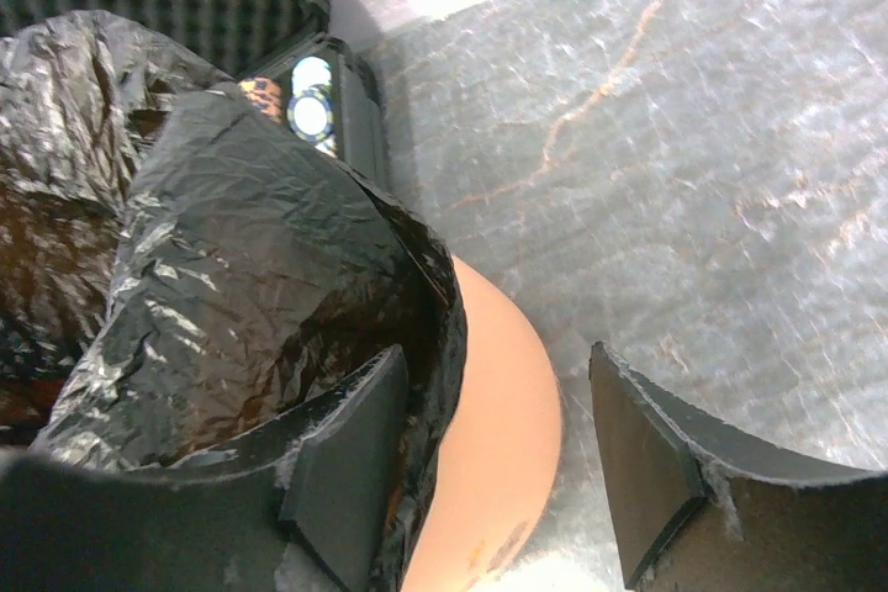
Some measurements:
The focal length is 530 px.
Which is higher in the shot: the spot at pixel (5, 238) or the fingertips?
The spot at pixel (5, 238).

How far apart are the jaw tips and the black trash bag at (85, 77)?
0.161 metres.

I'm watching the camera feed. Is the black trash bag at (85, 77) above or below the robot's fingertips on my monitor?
Above.

